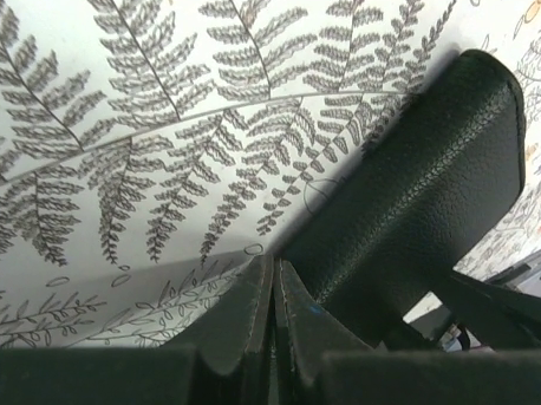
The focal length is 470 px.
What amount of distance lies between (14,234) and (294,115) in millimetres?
72

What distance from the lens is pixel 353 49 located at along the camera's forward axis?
0.123m

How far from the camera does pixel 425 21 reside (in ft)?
0.443

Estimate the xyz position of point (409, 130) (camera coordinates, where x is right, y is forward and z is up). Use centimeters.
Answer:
(4.7, 15.6, 2.4)

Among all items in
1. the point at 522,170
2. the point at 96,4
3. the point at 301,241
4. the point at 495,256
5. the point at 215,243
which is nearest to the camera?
the point at 96,4

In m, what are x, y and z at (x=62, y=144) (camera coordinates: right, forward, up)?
(-0.039, 0.088, 0.011)

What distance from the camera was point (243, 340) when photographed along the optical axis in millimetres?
82

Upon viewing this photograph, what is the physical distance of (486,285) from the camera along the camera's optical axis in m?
0.223

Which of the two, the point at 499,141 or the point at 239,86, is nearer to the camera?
the point at 239,86

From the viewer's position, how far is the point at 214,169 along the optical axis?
0.386 ft

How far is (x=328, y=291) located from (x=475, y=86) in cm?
8.4

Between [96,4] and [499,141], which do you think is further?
[499,141]

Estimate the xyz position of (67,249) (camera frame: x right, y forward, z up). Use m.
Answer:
(-0.045, 0.104, -0.011)

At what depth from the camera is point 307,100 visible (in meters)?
0.124

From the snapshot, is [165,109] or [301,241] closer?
[165,109]

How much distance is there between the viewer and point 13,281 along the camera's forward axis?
100mm

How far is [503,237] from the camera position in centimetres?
38.8

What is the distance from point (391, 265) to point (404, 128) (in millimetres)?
53

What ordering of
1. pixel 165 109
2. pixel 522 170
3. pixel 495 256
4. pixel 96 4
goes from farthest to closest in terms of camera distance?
pixel 495 256
pixel 522 170
pixel 165 109
pixel 96 4

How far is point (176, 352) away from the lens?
3.4 cm

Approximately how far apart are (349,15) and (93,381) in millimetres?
106

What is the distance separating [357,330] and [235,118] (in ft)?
0.396
